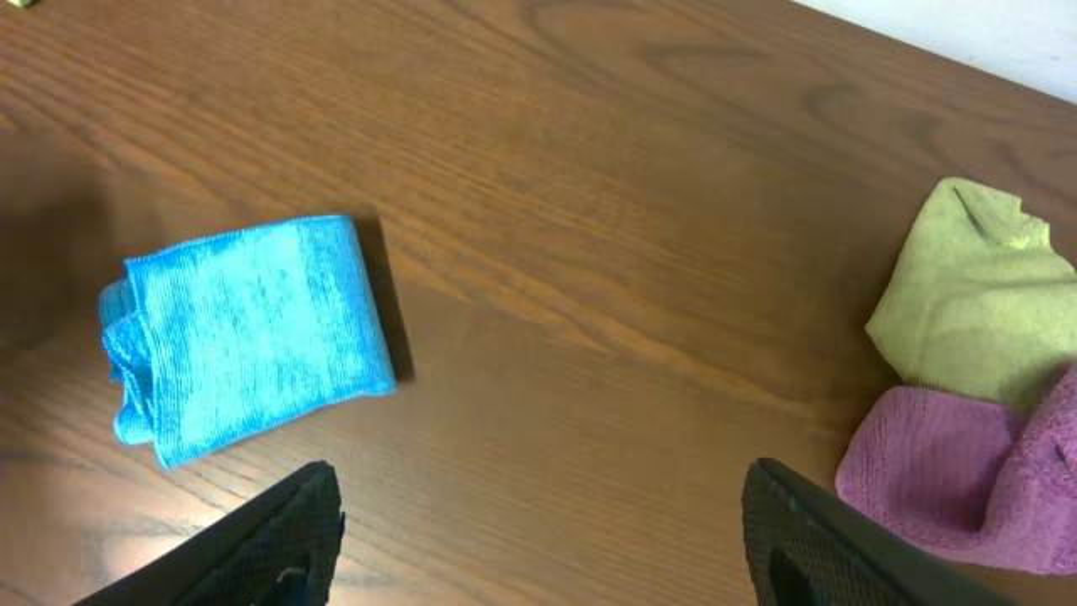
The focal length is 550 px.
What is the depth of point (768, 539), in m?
0.086
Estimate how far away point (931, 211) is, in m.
0.411
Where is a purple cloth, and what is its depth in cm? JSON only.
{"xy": [954, 472], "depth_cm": 35.1}
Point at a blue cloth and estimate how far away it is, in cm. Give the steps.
Position in the image: (244, 342)
Opposite edges: (112, 372), (372, 302)
Span in pixels = √((372 - 112)² + (372 - 302)²) = 269 px
True span ≈ 15.3 cm
Depth = focal length · true span / span in pixels = 550 · 15.3 / 269 = 31.3 cm
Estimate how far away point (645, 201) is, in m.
0.406
